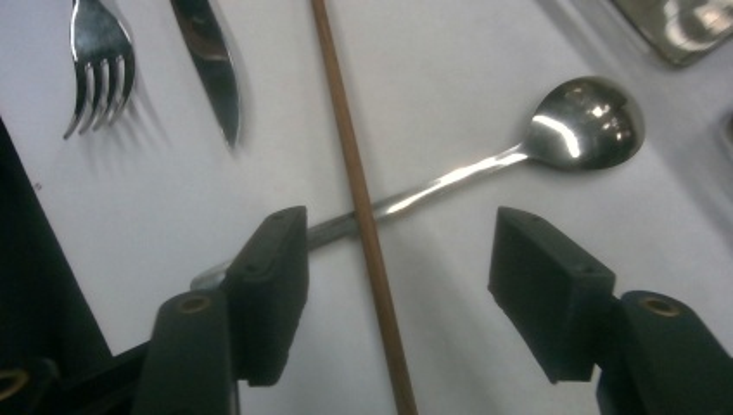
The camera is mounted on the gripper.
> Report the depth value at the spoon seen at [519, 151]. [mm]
146 mm
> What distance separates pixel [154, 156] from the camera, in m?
0.147 m
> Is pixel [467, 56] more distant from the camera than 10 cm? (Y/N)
Y
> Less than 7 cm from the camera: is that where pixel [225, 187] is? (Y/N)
N
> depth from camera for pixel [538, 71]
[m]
0.152 m
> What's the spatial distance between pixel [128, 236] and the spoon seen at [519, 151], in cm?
15.3 cm
